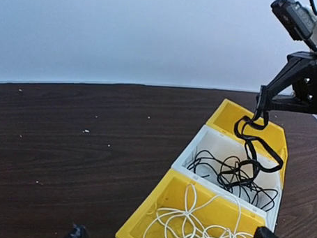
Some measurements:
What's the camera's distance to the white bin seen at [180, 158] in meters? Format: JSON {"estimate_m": 0.316}
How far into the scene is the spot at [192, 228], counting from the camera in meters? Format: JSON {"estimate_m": 0.302}
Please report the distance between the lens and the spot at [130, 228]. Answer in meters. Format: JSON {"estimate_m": 0.224}
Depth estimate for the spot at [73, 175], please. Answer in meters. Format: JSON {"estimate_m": 0.347}
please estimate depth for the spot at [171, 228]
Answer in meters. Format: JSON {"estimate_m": 0.307}
